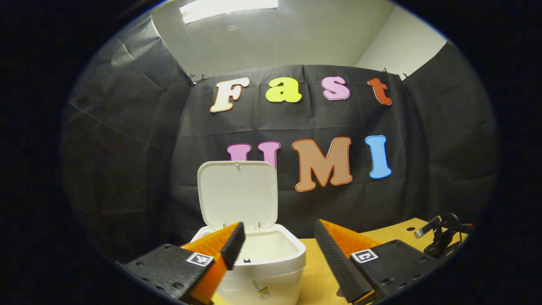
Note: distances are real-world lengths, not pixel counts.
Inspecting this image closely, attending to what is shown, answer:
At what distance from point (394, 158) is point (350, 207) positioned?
409 mm

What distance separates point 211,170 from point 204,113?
0.742 metres

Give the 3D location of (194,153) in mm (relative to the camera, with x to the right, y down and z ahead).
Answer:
(-475, 6, 820)

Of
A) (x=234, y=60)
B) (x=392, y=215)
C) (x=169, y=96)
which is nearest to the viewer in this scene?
(x=392, y=215)

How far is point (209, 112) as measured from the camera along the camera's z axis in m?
0.882

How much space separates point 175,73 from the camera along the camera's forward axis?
695mm

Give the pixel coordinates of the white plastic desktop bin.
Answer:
[264,267]

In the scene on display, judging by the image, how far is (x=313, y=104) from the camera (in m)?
0.791

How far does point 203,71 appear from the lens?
1.955m

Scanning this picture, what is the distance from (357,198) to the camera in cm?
64.2

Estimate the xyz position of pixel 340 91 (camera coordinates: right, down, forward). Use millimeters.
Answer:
(427, -431, 767)

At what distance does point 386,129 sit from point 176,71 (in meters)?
1.417

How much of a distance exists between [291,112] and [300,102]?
0.313ft

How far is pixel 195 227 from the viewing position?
0.709 meters

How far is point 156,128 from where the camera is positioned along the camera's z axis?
617mm

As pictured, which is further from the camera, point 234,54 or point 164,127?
point 234,54

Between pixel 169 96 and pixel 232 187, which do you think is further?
pixel 169 96

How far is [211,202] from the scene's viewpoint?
30.1 cm
